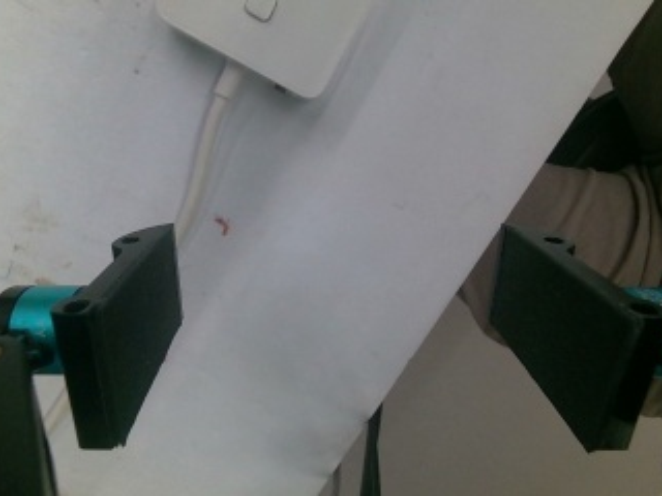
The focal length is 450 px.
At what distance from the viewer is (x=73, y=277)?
25.2 centimetres

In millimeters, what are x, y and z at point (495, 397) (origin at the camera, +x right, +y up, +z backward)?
(383, -352, -1083)

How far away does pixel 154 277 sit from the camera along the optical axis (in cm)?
9.0

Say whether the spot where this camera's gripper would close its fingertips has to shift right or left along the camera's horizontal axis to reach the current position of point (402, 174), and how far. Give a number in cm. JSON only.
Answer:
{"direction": "right", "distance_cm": 3.8}

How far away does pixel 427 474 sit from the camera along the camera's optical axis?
3.704 feet

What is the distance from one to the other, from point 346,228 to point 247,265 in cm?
6.2

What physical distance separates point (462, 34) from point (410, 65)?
1.22 inches

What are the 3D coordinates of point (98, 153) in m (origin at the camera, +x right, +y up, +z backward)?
(-0.127, 0.051, -0.234)

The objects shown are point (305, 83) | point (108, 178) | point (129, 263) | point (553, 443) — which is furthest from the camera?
point (553, 443)

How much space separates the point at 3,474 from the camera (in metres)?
0.043

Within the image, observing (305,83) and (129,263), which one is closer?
(129,263)

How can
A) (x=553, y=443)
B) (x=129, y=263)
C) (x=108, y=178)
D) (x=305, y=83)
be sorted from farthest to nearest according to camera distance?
(x=553, y=443), (x=108, y=178), (x=305, y=83), (x=129, y=263)

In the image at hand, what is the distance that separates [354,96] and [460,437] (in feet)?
3.482

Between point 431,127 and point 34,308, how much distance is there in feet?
0.721

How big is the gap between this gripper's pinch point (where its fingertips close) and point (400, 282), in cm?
16.7

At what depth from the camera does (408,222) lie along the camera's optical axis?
0.866ft

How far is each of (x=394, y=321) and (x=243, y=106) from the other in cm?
15.6

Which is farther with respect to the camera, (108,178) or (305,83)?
(108,178)

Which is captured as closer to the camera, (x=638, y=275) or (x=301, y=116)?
(x=301, y=116)

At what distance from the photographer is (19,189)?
0.234 m

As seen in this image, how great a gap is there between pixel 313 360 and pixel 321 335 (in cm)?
1.8

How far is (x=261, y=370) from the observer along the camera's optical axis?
0.282 m

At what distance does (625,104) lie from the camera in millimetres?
445

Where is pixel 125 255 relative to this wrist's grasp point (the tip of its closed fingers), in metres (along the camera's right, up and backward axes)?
(-0.042, 0.005, 0.027)

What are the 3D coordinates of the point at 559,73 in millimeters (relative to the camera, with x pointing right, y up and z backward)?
(122, 94, -249)

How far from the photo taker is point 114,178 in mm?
239

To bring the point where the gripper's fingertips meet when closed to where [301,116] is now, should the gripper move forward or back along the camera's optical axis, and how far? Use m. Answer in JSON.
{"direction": "forward", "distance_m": 0.129}
